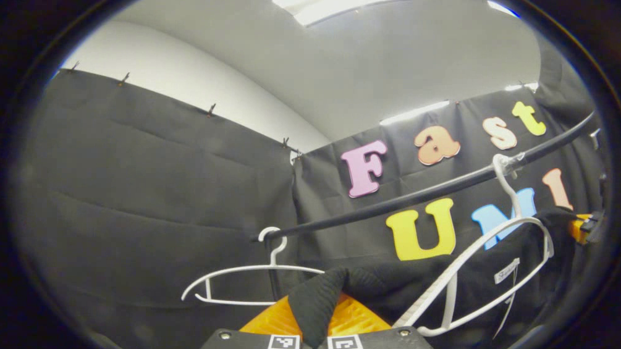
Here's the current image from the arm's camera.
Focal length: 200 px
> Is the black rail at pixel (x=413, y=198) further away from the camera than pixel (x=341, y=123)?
No
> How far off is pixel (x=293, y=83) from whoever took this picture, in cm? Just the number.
215.5
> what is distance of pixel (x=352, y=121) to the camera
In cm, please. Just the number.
280.3
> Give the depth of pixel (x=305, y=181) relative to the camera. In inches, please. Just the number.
52.7
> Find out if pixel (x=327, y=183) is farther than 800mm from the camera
Yes
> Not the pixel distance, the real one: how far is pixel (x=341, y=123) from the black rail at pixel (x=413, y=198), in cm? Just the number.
275.2
